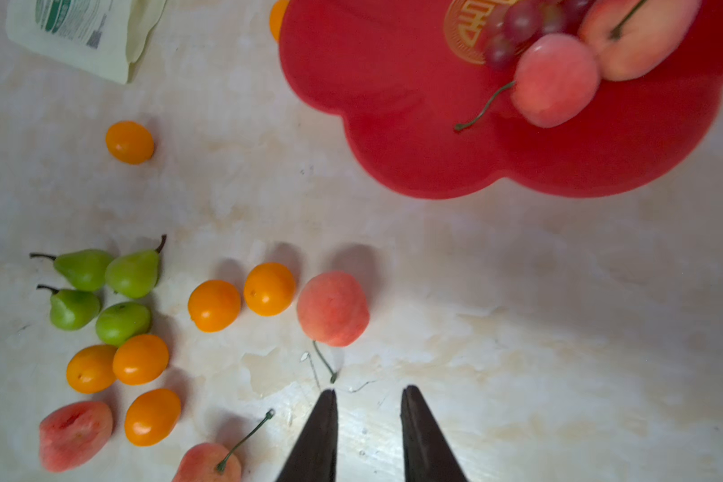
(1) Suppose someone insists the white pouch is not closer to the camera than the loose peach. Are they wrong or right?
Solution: right
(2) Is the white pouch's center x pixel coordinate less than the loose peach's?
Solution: yes
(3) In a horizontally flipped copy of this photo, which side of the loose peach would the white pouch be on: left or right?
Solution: right
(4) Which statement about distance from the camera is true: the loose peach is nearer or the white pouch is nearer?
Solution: the loose peach is nearer
